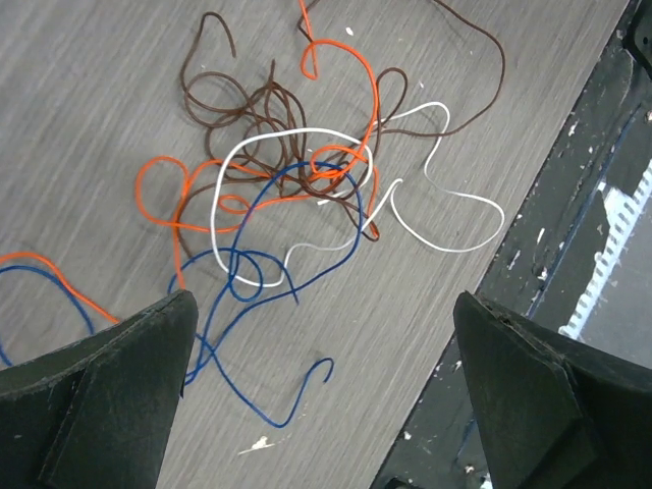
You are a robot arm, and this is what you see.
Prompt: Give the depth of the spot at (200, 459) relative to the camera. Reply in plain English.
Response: The distance from the camera to the spot at (200, 459) comes out to 28.3 cm.

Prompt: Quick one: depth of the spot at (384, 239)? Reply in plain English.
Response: The range from the camera to the spot at (384, 239) is 31.1 cm.

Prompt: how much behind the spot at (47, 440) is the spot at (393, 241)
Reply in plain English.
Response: With the spot at (47, 440) set to zero depth, the spot at (393, 241) sits at 24.3 cm.

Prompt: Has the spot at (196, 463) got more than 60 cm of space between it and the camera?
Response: no

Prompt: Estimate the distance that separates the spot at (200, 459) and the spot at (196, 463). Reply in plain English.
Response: The real-world distance between the spot at (200, 459) and the spot at (196, 463) is approximately 0.3 cm.

